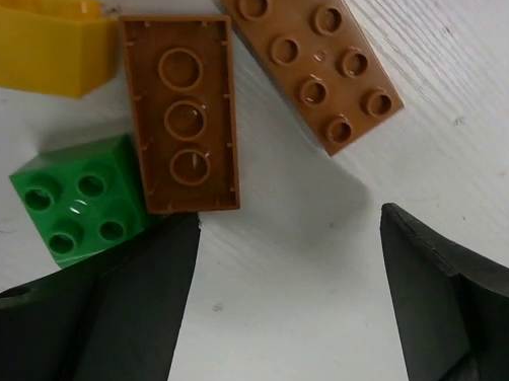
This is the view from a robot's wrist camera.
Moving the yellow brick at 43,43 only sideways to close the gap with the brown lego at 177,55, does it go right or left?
right
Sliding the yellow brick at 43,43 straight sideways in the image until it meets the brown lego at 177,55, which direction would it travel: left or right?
right
